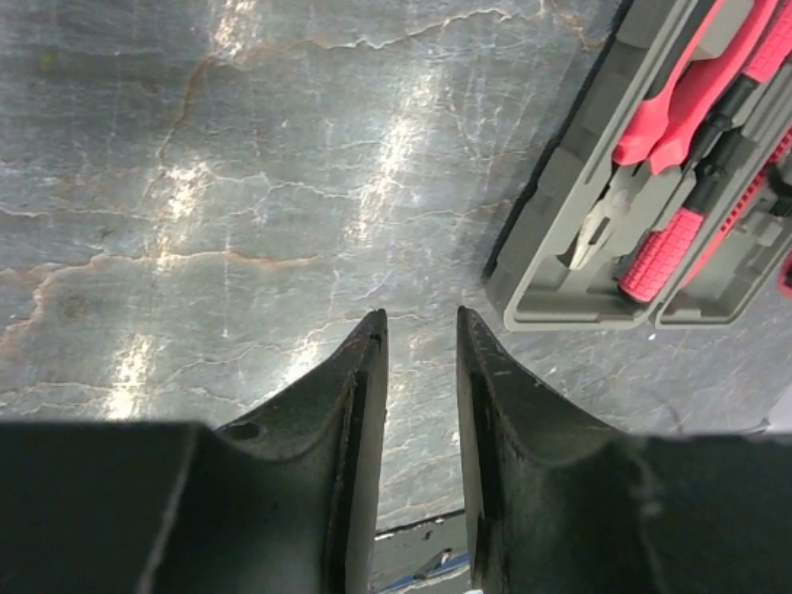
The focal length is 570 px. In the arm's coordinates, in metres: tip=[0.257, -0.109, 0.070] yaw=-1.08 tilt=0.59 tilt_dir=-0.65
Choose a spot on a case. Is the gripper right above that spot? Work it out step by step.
Case: pixel (580, 283)
Going straight down, the gripper lands at: (323, 212)
Error right in the picture ≈ 0.127 m
Error up in the picture ≈ -0.081 m
Picture right, in the arm's axes = (cos(yaw), sin(yaw)) = (cos(-1.08), sin(-1.08)) = (0.471, -0.882)
Picture up, in the arm's axes = (-sin(yaw), cos(yaw)) = (0.882, 0.471)
Move = error right · picture right + error up · picture up = 0.127 · (0.471, -0.882) + (-0.081) · (0.882, 0.471) = (-0.012, -0.150) m
Target = tip + move = (0.257, -0.109) + (-0.012, -0.150) = (0.245, -0.259) m
Distance to move = √((-0.012)² + (-0.150)²) = 0.150 m
Lined up (within 0.02 m)? 0.150 ≥ 0.02, so no
